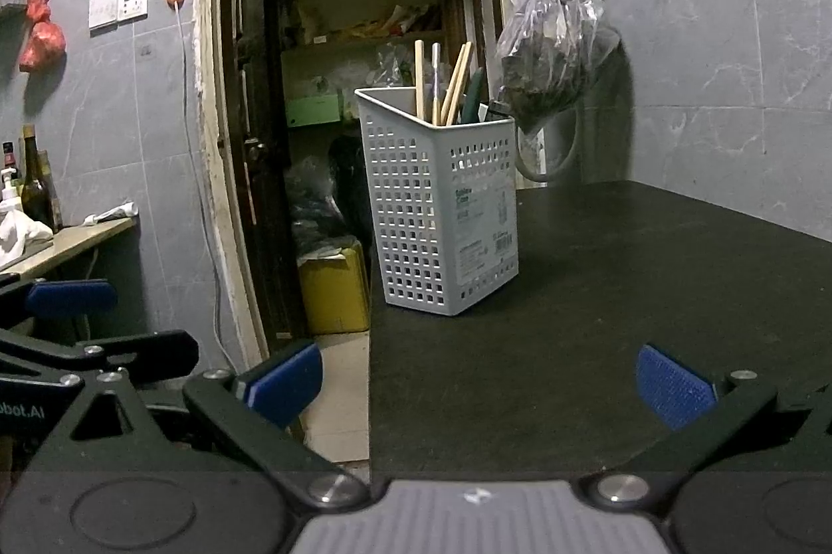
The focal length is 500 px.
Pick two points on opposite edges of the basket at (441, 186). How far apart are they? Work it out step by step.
True size ≈ 11.7 cm
Edge pixels: (372, 206), (514, 187)
Apparent size = sqrt((514 - 372)^2 + (206 - 187)^2) = 143 px
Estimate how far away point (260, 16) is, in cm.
163.3
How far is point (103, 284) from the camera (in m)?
0.223
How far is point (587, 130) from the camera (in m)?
1.067
